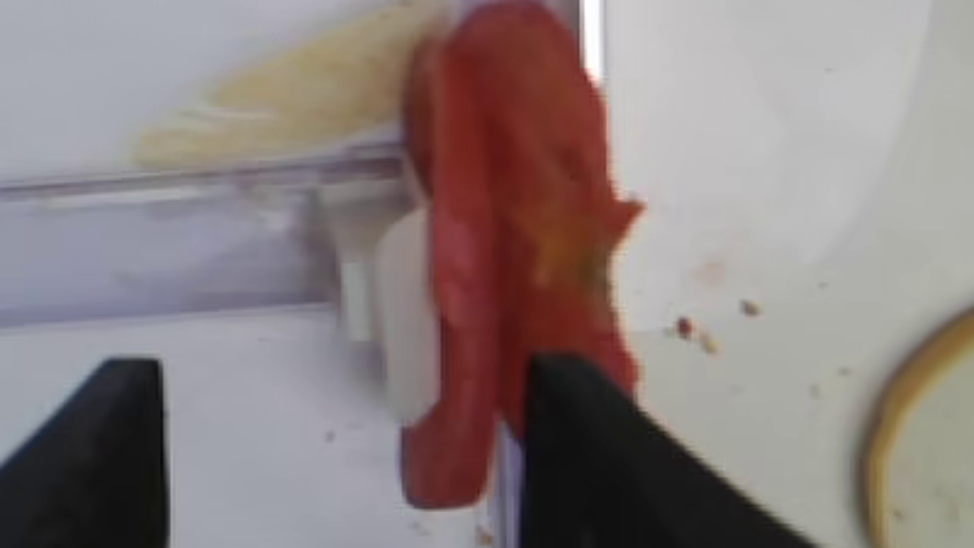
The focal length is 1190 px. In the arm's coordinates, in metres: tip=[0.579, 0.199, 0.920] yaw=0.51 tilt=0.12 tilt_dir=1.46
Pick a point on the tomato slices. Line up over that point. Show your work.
Tomato slices: at (515, 235)
Going straight down, the gripper lands at: (290, 119)
Offset right in the image: about 0.040 m
Offset up in the image: about -0.013 m
Image right, in the arm's axes = (cos(yaw), sin(yaw)) = (cos(0.51), sin(0.51)) = (0.873, 0.488)
Image up, in the arm's axes = (-sin(yaw), cos(yaw)) = (-0.488, 0.873)
Move = offset right * image right + offset up * image up = 0.040 * (0.873, 0.488) + (-0.013) * (-0.488, 0.873) = (0.041, 0.008) m
Target = tip + move = (0.579, 0.199) + (0.041, 0.008) = (0.620, 0.207) m
Length of the move = sqrt(0.041^2 + 0.008^2) = 0.042 m
Lined up before the move (within 0.02 m)? 0.042 >= 0.02, so no
